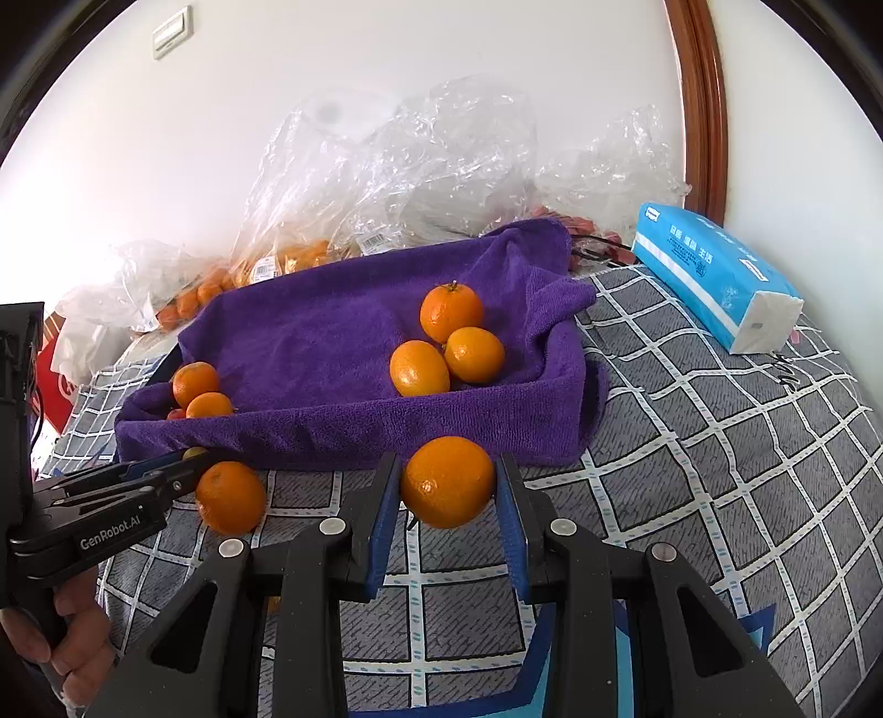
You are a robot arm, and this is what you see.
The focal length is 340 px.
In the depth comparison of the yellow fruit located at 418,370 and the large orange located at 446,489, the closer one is the large orange.
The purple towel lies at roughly 25.7 cm from the camera.
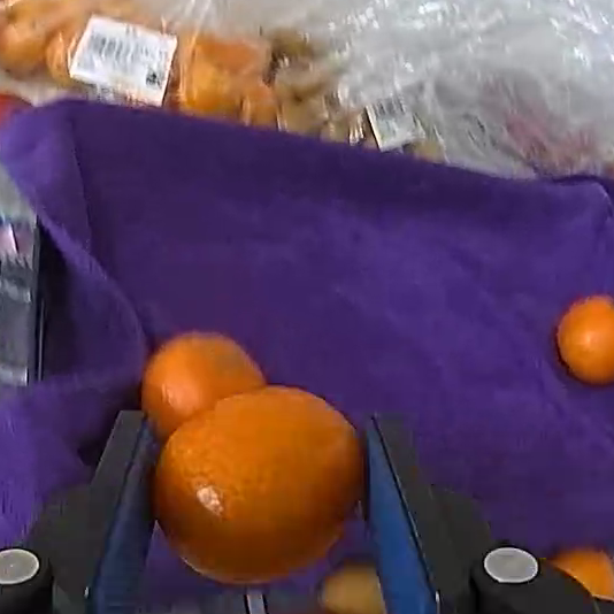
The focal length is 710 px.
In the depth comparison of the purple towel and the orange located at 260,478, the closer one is the orange.
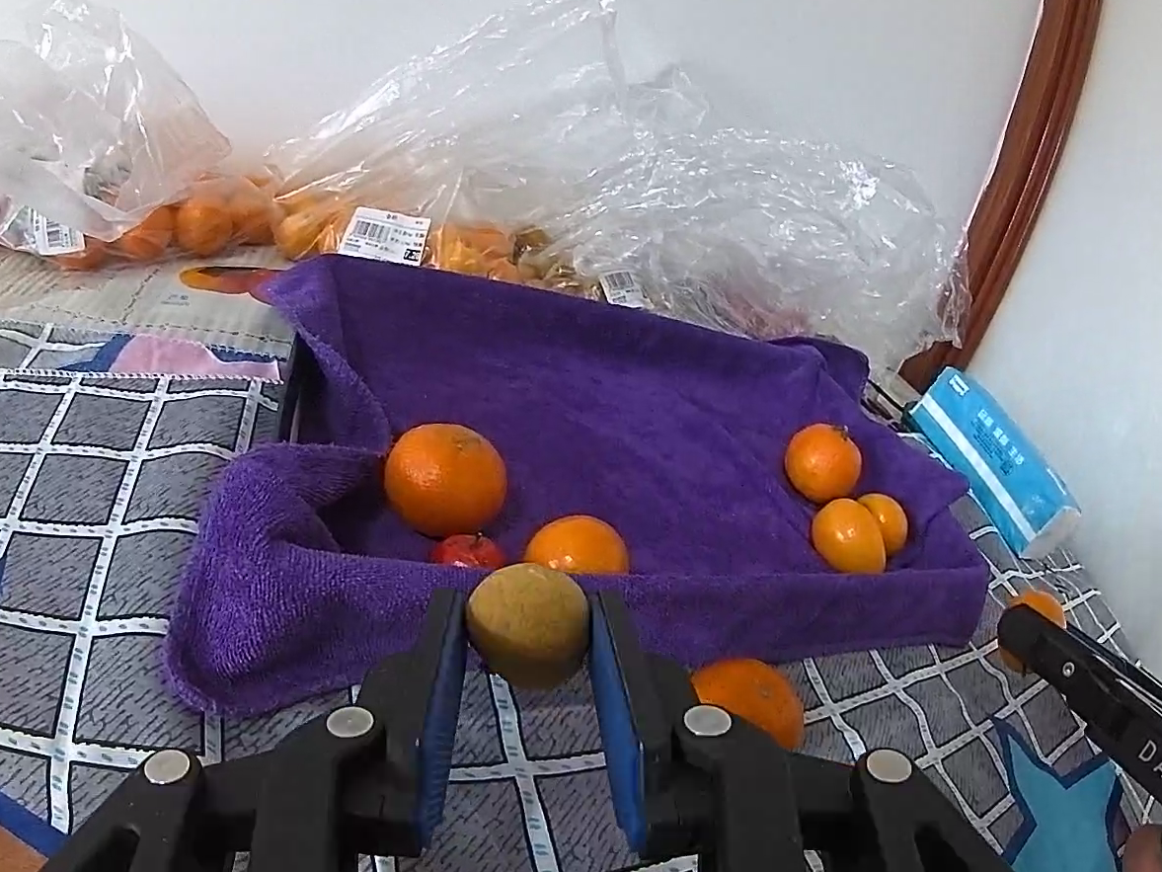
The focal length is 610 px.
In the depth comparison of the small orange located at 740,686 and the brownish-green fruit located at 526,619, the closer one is the brownish-green fruit.
